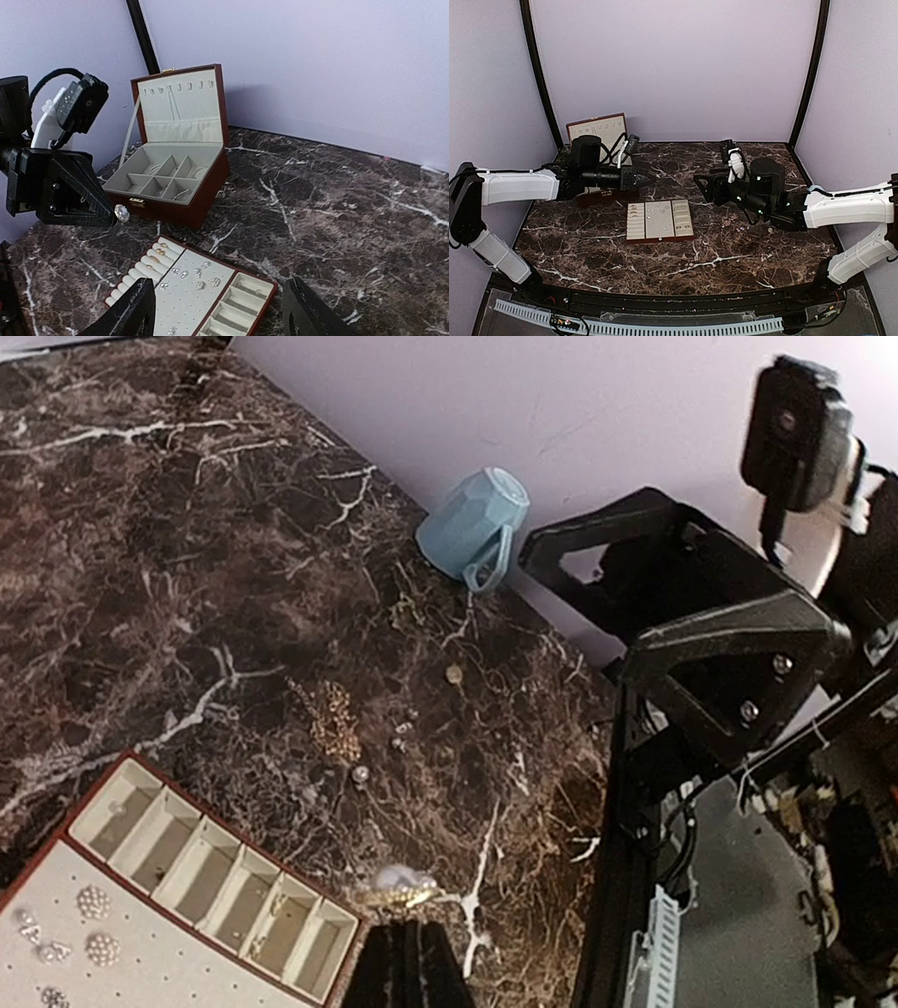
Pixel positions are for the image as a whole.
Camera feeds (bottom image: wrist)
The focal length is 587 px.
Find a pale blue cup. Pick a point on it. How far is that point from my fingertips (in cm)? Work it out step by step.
Where the fingertips would meet: at (407, 947), depth: about 9.2 cm
Pale blue cup: at (472, 524), depth: about 58.1 cm
Forward = object depth - fingertip depth = 58.1 - 9.2 = 48.9 cm
Right of the fingertips: about 7.7 cm
Down from the fingertips: about -16.8 cm
Total distance = sqrt(forward^2 + right^2 + down^2) = sqrt(48.9^2 + 7.7^2 + (-16.8)^2) = 52.3 cm
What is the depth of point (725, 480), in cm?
60.1
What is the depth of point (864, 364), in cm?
46.8
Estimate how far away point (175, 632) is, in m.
0.365
